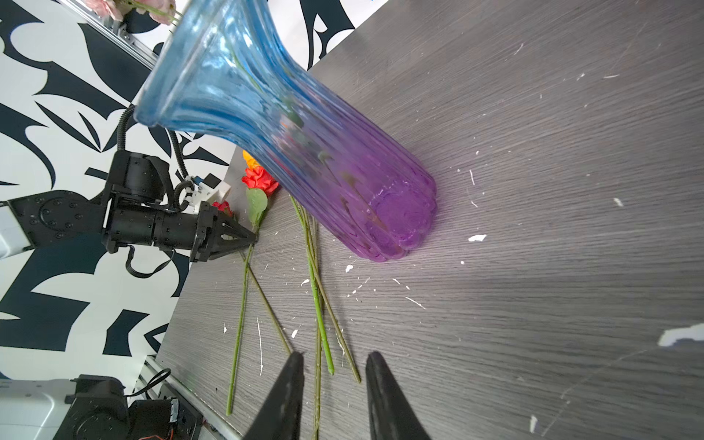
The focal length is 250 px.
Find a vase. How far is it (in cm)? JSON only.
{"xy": [226, 86], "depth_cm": 12.1}
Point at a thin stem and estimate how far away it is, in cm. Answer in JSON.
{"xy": [233, 374], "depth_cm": 35.9}
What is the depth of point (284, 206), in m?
0.454
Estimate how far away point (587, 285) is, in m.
0.150
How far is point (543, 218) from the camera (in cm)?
17.8
